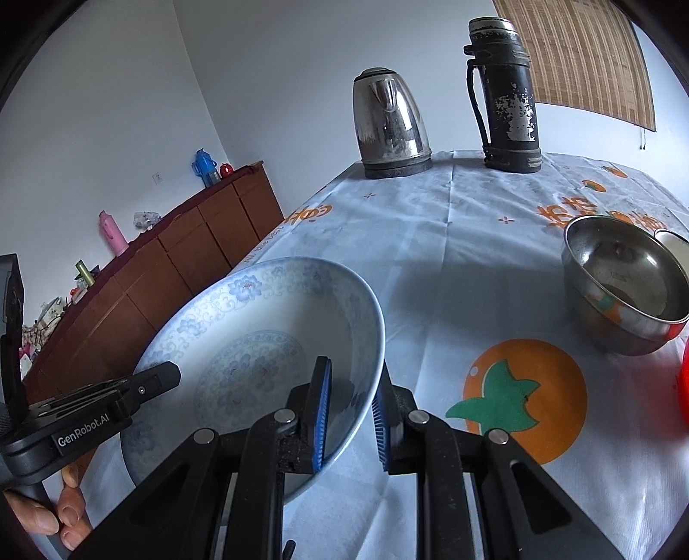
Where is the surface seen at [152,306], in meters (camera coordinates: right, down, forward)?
(-1.283, 0.062, 1.399)

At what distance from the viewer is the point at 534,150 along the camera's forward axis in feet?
1.171

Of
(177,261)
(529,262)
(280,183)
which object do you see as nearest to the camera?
(529,262)

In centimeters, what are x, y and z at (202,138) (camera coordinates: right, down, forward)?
(-138.3, -150.4, 190.7)

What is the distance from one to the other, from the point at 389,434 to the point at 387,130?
54.2 cm

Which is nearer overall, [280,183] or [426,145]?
[426,145]

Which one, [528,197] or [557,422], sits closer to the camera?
[557,422]

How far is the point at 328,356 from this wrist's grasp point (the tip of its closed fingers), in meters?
0.018

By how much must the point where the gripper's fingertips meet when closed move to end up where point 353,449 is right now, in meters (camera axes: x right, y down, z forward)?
(0.003, 0.053, 0.008)

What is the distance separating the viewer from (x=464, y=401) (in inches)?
5.52

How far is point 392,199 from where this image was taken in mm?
404

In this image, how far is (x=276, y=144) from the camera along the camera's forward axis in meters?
1.951

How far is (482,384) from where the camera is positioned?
144 millimetres

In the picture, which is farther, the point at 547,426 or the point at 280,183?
the point at 280,183

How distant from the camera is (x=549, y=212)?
0.266 metres

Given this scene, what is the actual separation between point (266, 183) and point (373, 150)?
2026 mm

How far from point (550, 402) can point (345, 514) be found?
13.5 cm

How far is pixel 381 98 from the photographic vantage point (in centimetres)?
40.2

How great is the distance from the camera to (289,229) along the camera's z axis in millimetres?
418

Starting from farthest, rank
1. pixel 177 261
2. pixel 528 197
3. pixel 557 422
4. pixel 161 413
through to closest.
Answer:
1. pixel 177 261
2. pixel 528 197
3. pixel 161 413
4. pixel 557 422

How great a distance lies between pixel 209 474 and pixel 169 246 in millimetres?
1871

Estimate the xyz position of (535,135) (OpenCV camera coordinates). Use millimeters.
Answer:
(364, -310, 342)

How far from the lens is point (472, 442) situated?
66 millimetres

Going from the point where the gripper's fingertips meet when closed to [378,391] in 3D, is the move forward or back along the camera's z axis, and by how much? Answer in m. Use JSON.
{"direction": "back", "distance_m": 0.037}

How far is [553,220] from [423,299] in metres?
0.221

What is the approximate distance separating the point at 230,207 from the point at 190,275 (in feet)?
2.089

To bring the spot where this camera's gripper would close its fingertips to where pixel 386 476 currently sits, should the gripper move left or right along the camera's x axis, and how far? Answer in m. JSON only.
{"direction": "right", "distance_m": 0.020}
